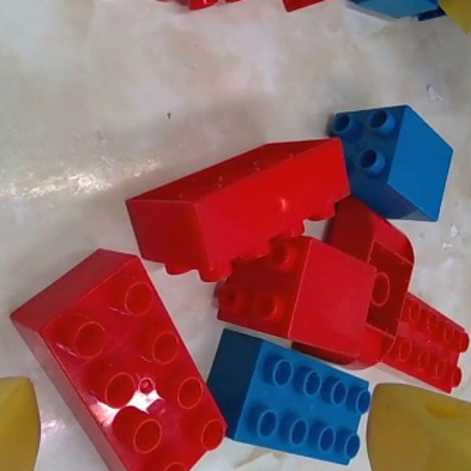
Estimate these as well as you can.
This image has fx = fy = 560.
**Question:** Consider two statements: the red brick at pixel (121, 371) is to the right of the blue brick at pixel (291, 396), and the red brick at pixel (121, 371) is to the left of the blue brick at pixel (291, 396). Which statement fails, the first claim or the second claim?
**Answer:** The first claim

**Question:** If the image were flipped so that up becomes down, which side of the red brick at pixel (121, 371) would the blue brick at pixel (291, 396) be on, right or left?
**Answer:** Right

